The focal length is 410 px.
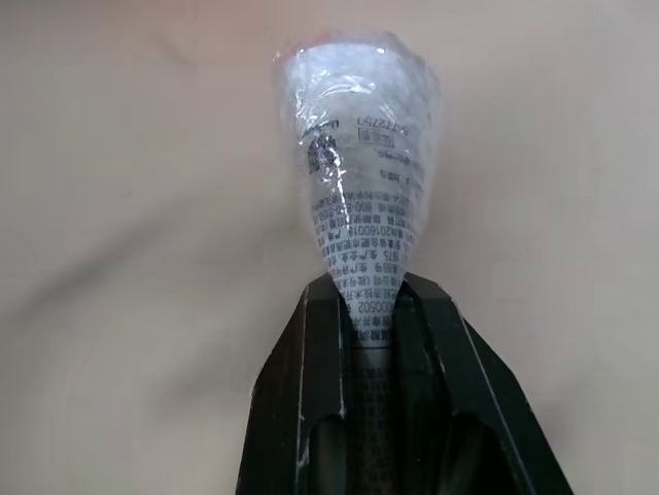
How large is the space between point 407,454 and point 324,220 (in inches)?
1.70

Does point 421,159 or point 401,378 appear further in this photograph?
point 421,159

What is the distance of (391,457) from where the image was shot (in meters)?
0.068

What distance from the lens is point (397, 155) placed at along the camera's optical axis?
85mm

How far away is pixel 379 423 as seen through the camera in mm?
68

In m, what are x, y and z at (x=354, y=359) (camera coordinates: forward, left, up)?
(0.069, -0.005, -0.020)

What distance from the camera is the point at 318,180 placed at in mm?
84

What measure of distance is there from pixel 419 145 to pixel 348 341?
1.91 inches

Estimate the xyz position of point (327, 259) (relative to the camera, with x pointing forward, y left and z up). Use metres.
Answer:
(0.079, -0.001, -0.003)

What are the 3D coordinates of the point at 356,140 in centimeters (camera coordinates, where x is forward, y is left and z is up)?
(8.4, -0.7, 2.1)

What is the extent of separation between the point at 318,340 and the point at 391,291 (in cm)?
1.8

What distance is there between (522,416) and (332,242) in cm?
4.2

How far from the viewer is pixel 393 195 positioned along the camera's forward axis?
0.081 metres

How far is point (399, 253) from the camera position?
0.252 ft

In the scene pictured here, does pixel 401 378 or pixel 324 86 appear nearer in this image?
pixel 401 378

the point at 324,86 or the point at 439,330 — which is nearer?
the point at 439,330

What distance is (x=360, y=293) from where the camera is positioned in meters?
0.073

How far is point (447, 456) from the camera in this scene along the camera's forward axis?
0.191ft

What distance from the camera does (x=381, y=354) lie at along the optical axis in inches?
2.76

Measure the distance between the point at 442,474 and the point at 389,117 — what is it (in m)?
0.069
